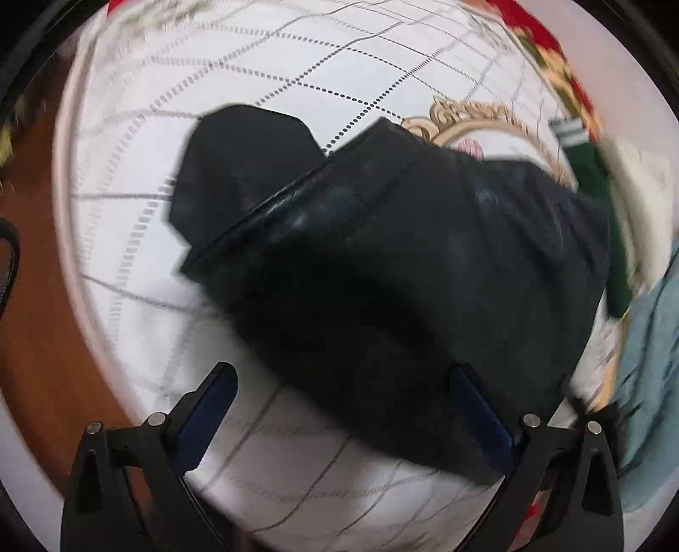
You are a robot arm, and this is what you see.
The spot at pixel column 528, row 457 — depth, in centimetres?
Somewhere near 5 cm.

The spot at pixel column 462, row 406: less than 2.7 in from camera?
no

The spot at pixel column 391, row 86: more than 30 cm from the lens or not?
no

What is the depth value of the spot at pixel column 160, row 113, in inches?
Roughly 5 in from the viewpoint.

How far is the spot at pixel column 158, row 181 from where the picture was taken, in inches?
Approximately 5 in.

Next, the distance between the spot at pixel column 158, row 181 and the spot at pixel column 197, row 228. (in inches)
roughly 2 in

